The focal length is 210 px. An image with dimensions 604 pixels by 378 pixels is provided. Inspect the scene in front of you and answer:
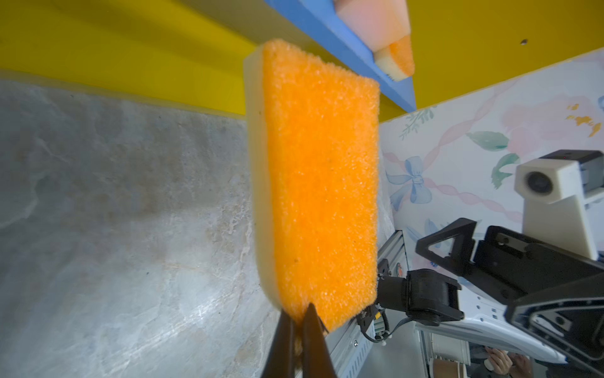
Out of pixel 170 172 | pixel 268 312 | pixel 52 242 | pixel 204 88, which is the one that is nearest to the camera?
pixel 52 242

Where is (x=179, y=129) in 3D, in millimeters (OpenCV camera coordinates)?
(-107, -55, 192)

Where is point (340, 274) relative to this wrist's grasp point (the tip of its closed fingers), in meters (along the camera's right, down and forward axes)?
(0.022, -0.014, 0.010)

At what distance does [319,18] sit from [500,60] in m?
0.313

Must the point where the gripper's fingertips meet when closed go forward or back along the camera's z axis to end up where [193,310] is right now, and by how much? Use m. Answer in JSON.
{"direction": "forward", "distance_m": 0.090}

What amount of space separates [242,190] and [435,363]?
104.8 cm

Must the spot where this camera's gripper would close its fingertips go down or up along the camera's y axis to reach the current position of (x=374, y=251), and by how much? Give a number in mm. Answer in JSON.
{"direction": "up", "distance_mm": 20}

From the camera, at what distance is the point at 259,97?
77 millimetres

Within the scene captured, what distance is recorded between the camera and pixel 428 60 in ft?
1.080

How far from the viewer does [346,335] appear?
0.370 metres

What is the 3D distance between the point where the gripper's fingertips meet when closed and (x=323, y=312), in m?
0.013

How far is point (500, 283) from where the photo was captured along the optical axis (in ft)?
0.734

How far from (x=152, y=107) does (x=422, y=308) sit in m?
0.473

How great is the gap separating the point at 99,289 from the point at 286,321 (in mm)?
143

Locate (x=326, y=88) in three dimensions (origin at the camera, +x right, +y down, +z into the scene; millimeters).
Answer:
(13, -42, 91)

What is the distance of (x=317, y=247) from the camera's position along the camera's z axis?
0.092 metres

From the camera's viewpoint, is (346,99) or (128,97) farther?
(128,97)

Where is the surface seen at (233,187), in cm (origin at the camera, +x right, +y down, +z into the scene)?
(-6.9, -0.7, 23.0)

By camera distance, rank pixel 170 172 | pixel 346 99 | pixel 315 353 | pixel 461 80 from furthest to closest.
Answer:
1. pixel 461 80
2. pixel 170 172
3. pixel 346 99
4. pixel 315 353

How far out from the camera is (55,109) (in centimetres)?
13.4

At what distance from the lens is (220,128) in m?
0.225

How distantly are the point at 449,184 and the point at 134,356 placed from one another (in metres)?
0.750

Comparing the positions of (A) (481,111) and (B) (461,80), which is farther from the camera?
(A) (481,111)

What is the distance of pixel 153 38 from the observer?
17.3 cm

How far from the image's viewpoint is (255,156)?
0.082m

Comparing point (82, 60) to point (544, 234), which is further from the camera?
point (544, 234)

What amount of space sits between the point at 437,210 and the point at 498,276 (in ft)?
1.550
